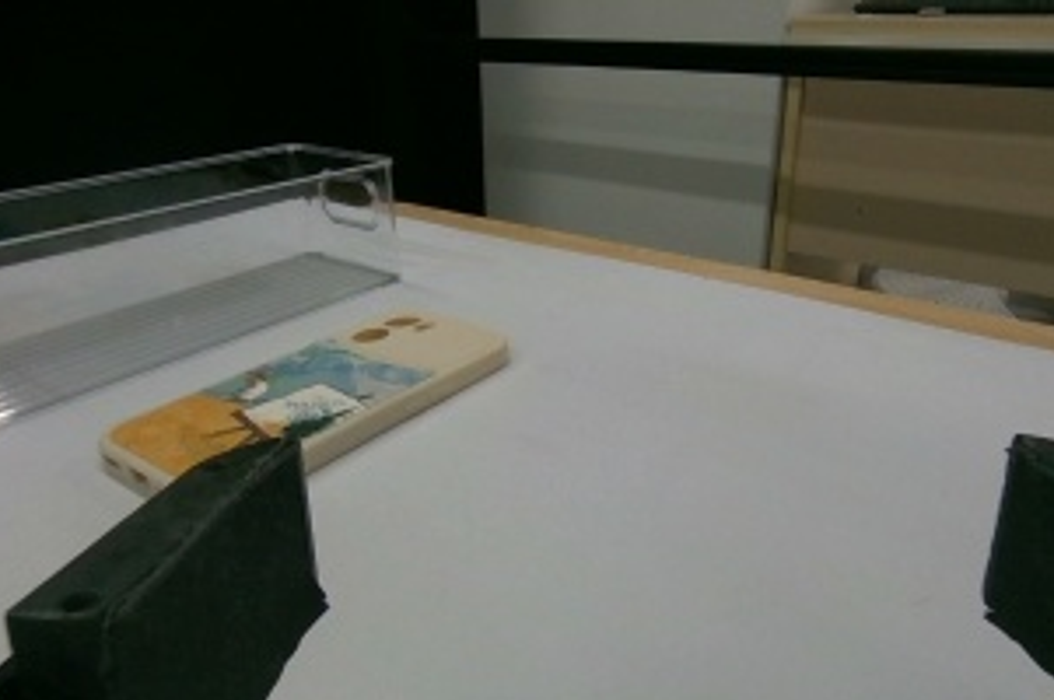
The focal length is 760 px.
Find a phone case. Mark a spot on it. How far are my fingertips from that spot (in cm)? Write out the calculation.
Where the fingertips would meet: pixel (643, 464), depth ≈ 11.2 cm
Phone case: pixel (358, 379), depth ≈ 32.9 cm
Ahead = object depth − fingertip depth = 32.9 − 11.2 = 21.7 cm
Right of the fingertips ≈ -10.6 cm
Down from the fingertips ≈ -2.4 cm
Distance = √(ahead² + right² + down²) = √(21.7² + (-10.6)² + (-2.4)²) = 24.3 cm
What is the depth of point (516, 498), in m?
0.27
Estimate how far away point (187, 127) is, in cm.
133.8
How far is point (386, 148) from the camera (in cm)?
155.1
